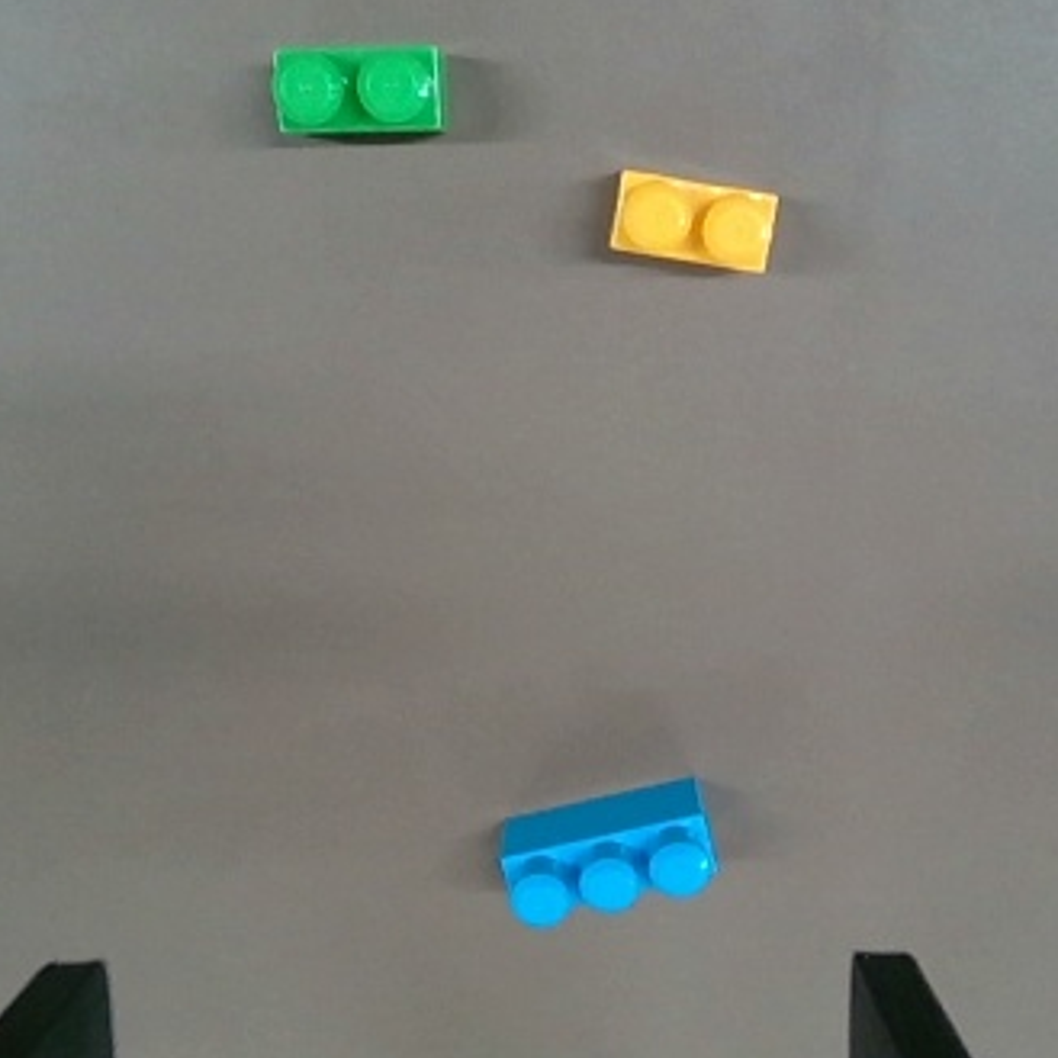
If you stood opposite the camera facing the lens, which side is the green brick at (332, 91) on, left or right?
right
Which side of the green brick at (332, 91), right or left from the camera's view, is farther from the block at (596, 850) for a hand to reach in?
left
